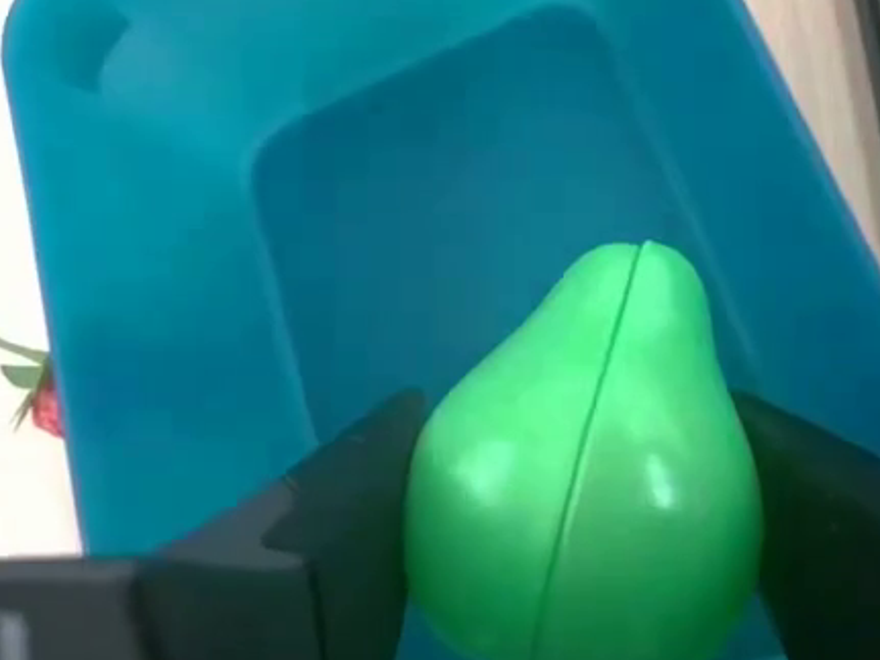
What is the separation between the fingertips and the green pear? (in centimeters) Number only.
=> 3.2
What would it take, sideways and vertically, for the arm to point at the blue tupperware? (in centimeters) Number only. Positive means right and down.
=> (-7.7, -0.4)
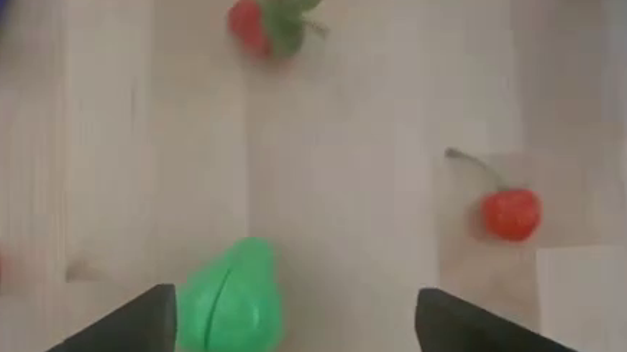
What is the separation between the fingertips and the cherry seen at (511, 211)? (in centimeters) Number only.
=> 15.6
